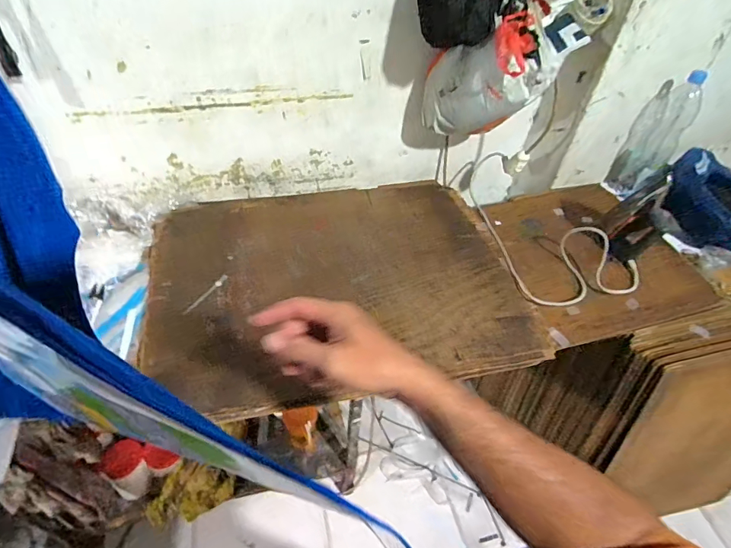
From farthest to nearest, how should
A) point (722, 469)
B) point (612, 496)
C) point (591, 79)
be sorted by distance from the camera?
point (722, 469), point (591, 79), point (612, 496)

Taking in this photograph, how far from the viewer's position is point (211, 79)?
0.996 m

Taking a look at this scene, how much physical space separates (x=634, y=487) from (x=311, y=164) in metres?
1.554

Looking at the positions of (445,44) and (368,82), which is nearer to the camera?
(445,44)

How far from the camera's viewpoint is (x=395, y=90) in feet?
3.639

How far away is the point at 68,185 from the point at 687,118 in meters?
1.593

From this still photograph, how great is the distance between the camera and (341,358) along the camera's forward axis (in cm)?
36.4

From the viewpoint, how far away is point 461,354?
84.0 centimetres

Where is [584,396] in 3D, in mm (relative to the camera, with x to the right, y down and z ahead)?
(539, 305, 1081)

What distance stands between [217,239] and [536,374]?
93.4 centimetres

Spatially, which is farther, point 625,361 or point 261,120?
point 261,120

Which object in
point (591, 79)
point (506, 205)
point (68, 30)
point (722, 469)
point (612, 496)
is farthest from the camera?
point (722, 469)

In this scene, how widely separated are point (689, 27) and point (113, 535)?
1.957 m

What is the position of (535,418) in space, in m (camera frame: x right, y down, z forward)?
(0.493, 0.423, 1.268)

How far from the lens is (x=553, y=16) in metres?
0.869

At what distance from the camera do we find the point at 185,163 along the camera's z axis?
1.118 m

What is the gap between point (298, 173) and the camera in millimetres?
1217

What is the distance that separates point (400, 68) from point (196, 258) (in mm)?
710

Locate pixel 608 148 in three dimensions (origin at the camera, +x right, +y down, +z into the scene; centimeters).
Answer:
(67.5, -34.9, 122.1)

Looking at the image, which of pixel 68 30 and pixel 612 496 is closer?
pixel 612 496

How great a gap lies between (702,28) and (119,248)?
141.1 centimetres

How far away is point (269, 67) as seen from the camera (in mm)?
1008

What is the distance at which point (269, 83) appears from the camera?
40.64 inches
